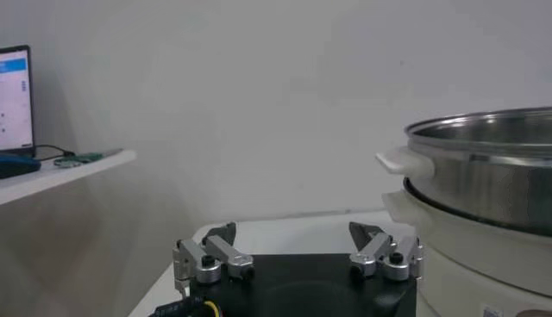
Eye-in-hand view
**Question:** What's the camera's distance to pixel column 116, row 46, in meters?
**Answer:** In this image, the depth of pixel column 116, row 46 is roughly 0.651 meters.

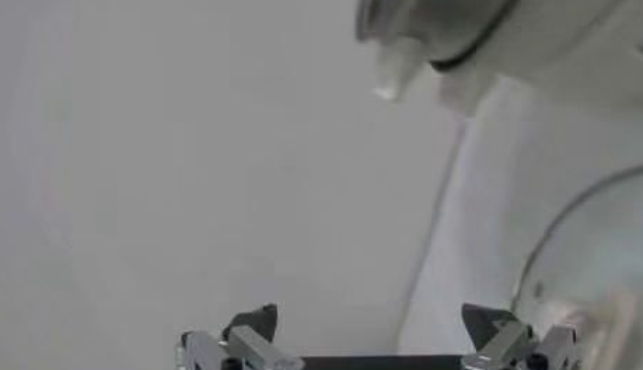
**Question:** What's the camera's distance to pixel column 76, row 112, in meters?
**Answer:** In this image, the depth of pixel column 76, row 112 is roughly 0.655 meters.

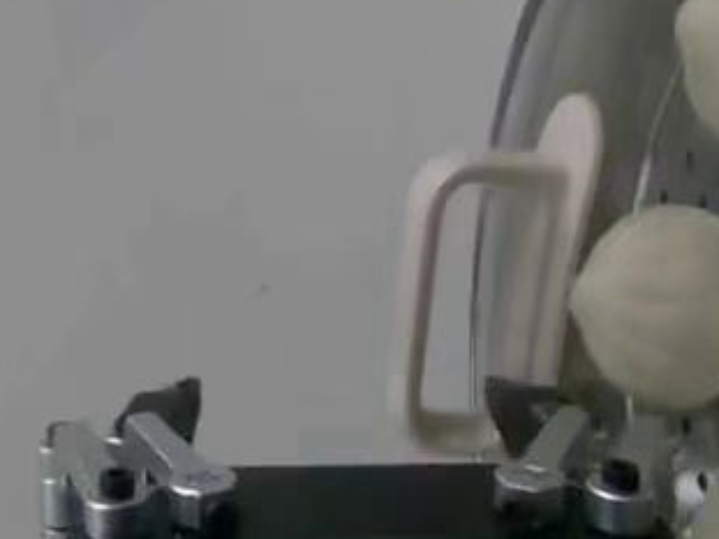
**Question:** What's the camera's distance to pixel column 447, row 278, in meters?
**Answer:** In this image, the depth of pixel column 447, row 278 is roughly 0.534 meters.

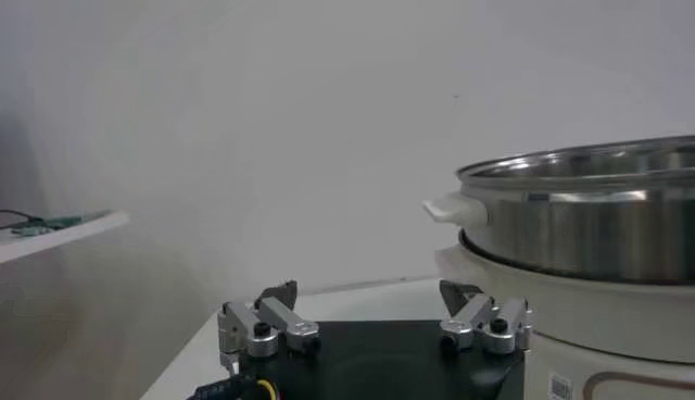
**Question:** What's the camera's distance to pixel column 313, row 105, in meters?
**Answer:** In this image, the depth of pixel column 313, row 105 is roughly 0.639 meters.

